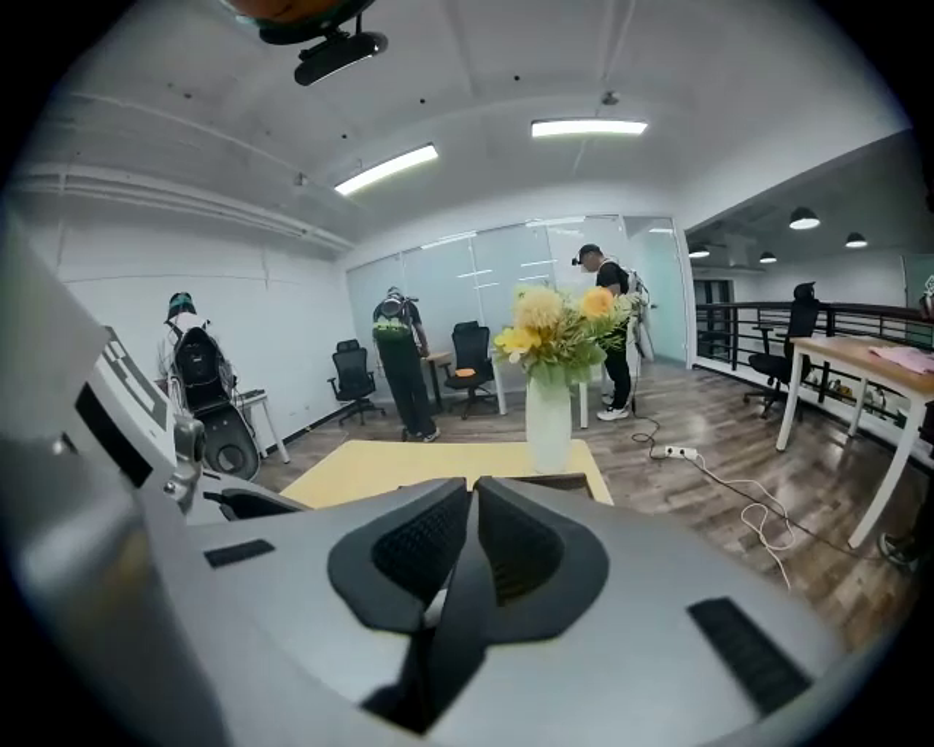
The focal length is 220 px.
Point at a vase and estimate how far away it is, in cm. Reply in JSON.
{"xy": [546, 403], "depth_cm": 28.1}
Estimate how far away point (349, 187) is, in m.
1.802
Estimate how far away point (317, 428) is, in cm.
265.9
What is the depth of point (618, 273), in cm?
138.0
